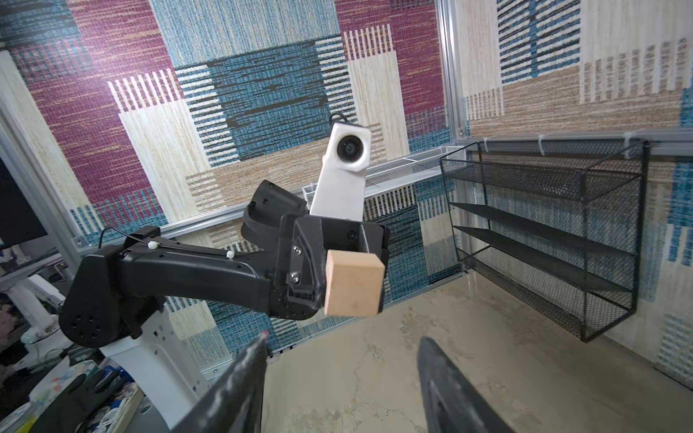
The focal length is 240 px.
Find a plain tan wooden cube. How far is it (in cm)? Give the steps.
Location: (354, 271)
Edges: (326, 282), (382, 285)
Size in the image = sqrt((382 - 326)^2 + (285 - 282)^2) = 56 px
Real size ≈ 3.0 cm
Depth = focal length * real size / size in the image = 240 * 3.0 / 56 = 12.9 cm
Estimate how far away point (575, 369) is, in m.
0.460
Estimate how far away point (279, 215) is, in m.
0.283
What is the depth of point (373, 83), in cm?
64.6
